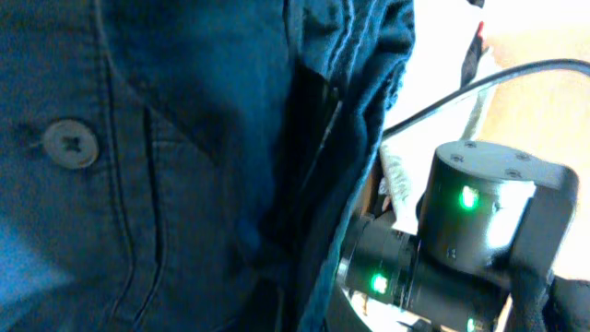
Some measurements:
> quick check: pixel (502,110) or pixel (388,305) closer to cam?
pixel (388,305)
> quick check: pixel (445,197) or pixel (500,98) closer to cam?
pixel (445,197)
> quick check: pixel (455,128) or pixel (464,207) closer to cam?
pixel (464,207)
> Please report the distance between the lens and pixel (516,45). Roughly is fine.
29 in
